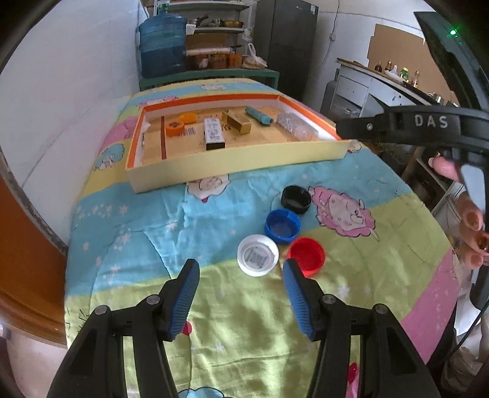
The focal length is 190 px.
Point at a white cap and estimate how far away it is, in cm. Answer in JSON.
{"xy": [257, 255], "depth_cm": 13.7}
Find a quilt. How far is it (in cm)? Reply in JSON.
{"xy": [137, 233], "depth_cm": 14.8}
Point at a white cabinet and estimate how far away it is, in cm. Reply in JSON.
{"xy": [364, 89], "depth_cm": 90.3}
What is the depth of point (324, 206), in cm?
18.7
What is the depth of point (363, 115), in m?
1.03
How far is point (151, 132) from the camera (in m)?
0.26
